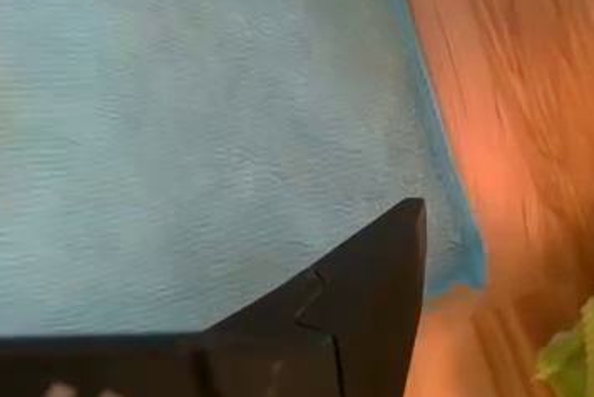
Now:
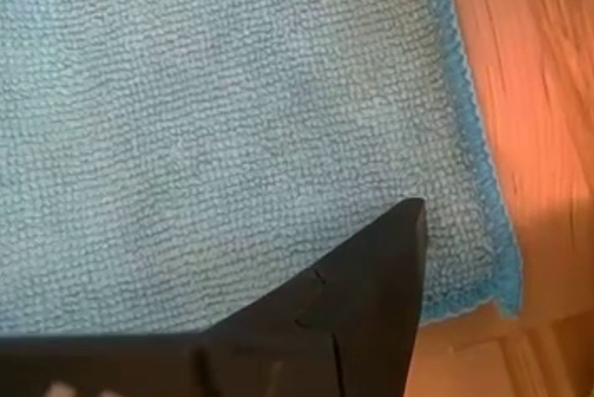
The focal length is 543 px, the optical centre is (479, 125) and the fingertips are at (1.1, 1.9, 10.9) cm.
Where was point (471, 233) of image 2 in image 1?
[445, 230]
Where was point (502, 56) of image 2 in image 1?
[463, 88]
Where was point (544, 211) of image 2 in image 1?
[502, 211]
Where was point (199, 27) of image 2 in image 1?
[214, 78]
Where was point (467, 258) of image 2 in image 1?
[442, 250]
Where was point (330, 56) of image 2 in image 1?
[323, 95]
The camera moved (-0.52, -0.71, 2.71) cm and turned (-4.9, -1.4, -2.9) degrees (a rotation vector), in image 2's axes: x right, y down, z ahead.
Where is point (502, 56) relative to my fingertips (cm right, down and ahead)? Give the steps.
In image 1: (463, 88)
Lens distortion: small
Corrected for the turn = (463, 88) rotated by (4.9, 1.4, 2.9) degrees = (479, 41)
Shift in x = 479 - 502 = -23 px
Pixels from centre = 479 - 479 = 0 px
Depth = (focal length × move right - pixels from centre × move ahead) / shift = (543 × (-0.52) - 0 × 2.71) / (-23) = (-282.36 - 0) / (-23) = -282.36 / (-23) = 12.3 cm
Right of the camera = (x - centre x) × depth / focal length = (502 - 479) × 12.3 / 543 = 0.5 cm
Down from the camera = (y - centre y) × depth / focal length = (56 - 125) × 12.3 / 543 = -1.6 cm
From the fingertips = (right, down, depth) - fingertips = (0.5, -1.6, 12.3) - (1.1, 1.9, 10.9) = (-0.6, -3.5, 1.4) cm
Is that point where the fingertips would close? no
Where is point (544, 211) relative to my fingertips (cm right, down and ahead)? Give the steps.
In image 1: (502, 211)
Lens distortion: small
Corrected for the turn = (502, 211) rotated by (4.9, 1.4, 2.9) degrees = (512, 165)
Shift in y = 165 - 211 = -46 px
Pixels from centre = 165 - 125 = 40 px
Depth = (focal length × move down - pixels from centre × move ahead) / shift = (543 × (-0.71) - 40 × 2.71) / (-46) = (-385.53 - 108.4) / (-46) = -493.93 / (-46) = 10.7 cm
Right of the camera = (x - centre x) × depth / focal length = (544 - 479) × 10.7 / 543 = 1.3 cm
Down from the camera = (y - centre y) × depth / focal length = (211 - 125) × 10.7 / 543 = 1.7 cm
From the fingertips = (right, down, depth) - fingertips = (1.3, 1.7, 10.7) - (1.1, 1.9, 10.9) = (0.2, -0.2, -0.2) cm
Is that point where the fingertips would close? yes
